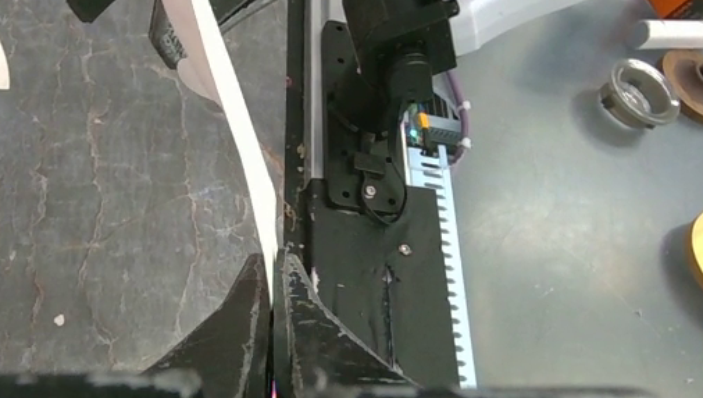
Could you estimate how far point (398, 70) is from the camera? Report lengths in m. approximately 0.420 meters
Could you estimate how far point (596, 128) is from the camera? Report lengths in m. approximately 0.647 meters
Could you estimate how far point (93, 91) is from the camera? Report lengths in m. approximately 0.456 meters
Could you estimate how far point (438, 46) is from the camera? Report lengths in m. approximately 0.424 meters
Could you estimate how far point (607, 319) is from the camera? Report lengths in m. approximately 0.535 meters
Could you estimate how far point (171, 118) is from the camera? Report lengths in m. approximately 0.471 meters
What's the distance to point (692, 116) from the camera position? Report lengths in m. approximately 0.706 meters
